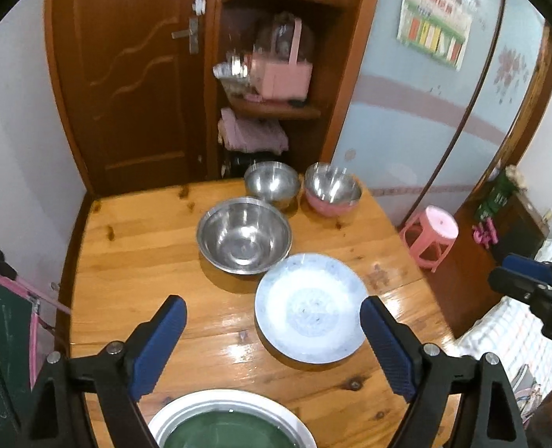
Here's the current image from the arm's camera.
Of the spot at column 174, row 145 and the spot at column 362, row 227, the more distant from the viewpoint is the spot at column 174, row 145.
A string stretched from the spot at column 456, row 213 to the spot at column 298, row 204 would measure 2032 mm.
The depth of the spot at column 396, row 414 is 248 mm.
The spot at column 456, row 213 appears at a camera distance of 1758 mm.
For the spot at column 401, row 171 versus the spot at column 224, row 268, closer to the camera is the spot at column 224, row 268.
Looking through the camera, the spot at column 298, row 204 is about 513 mm away.
